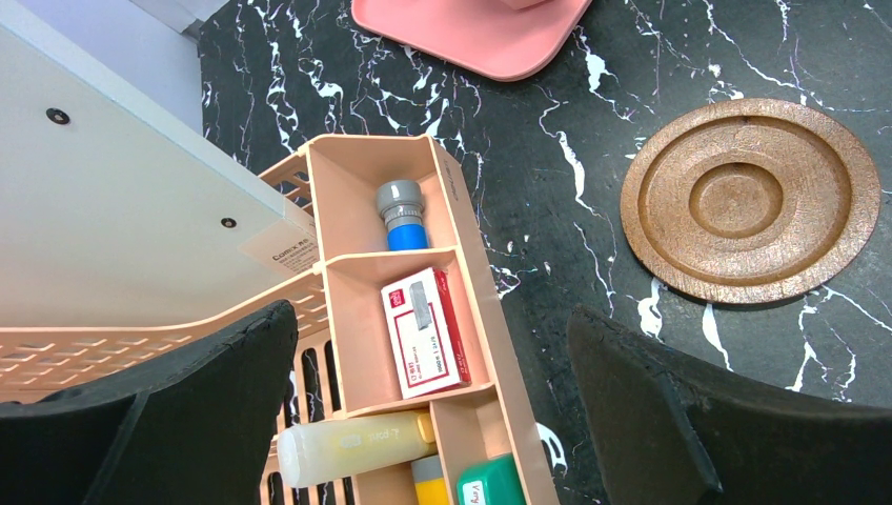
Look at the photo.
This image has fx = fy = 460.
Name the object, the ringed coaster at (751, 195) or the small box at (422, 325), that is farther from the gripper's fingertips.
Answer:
ringed coaster
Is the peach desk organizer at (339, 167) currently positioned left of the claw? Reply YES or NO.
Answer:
YES.
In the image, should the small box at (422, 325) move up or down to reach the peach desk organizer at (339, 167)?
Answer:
up
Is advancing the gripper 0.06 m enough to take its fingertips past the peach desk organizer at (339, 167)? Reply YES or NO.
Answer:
NO.
